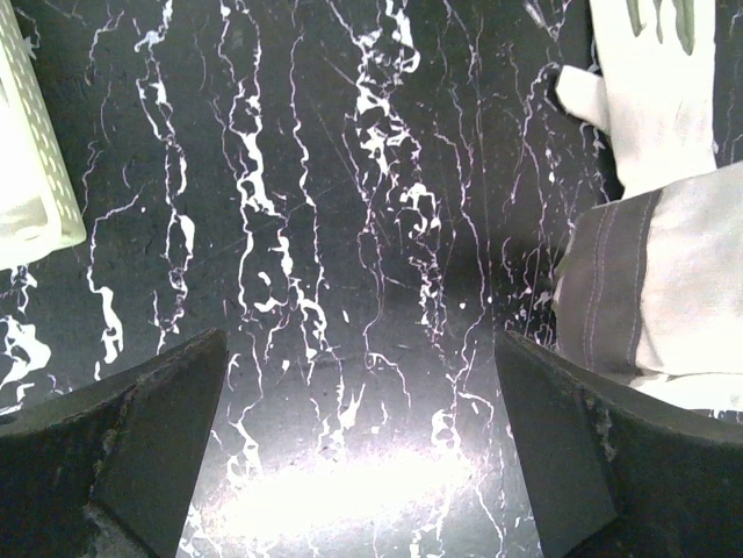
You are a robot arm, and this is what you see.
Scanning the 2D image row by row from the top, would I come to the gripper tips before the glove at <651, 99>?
no
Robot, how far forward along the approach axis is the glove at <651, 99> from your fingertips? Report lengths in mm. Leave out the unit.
330
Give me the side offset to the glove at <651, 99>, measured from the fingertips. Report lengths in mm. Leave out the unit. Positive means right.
273
